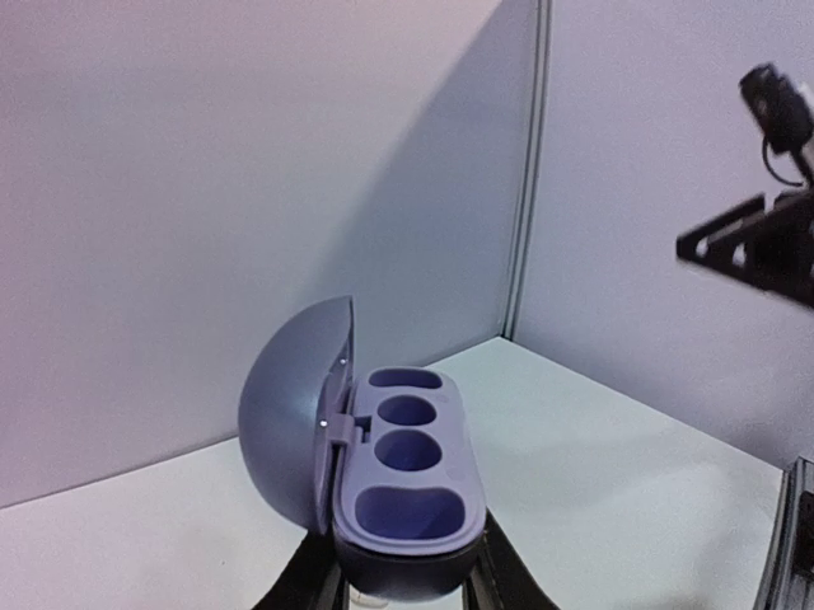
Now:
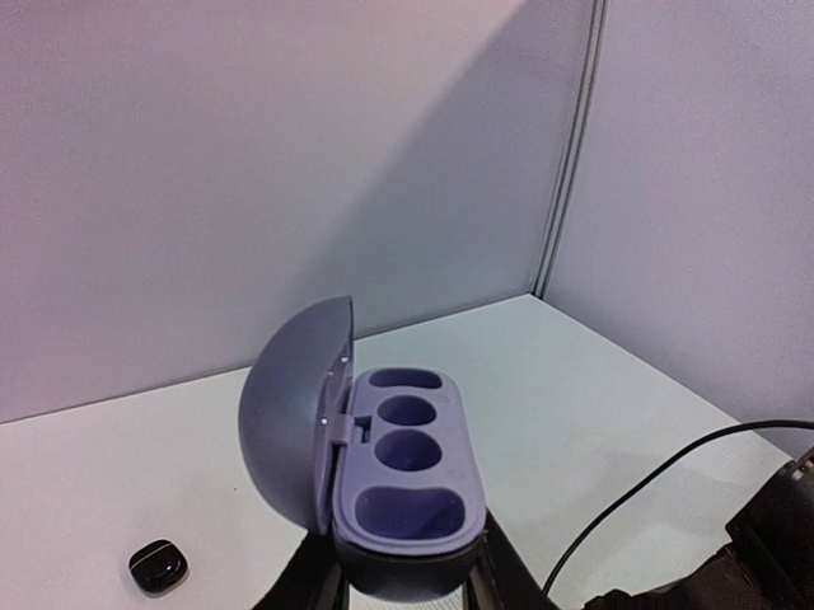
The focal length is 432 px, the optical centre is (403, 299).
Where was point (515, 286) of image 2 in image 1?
[485, 330]
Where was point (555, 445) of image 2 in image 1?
[532, 487]
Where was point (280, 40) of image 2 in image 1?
[229, 122]
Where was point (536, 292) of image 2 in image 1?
[505, 335]
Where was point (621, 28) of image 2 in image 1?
[566, 64]
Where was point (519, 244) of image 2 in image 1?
[485, 289]
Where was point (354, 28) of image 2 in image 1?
[300, 102]
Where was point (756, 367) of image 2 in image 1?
[730, 382]
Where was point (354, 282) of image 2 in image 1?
hidden
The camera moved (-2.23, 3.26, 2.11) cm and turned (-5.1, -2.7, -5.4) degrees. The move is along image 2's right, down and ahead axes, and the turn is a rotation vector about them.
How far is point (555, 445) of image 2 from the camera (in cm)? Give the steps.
In image 1: (532, 487)
Lens distortion: too large to triangulate
Depth by eye ≈ 54.2 cm
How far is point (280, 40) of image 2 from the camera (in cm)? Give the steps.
In image 1: (229, 122)
Lens distortion: too large to triangulate
Depth by eye ≈ 43.4 cm
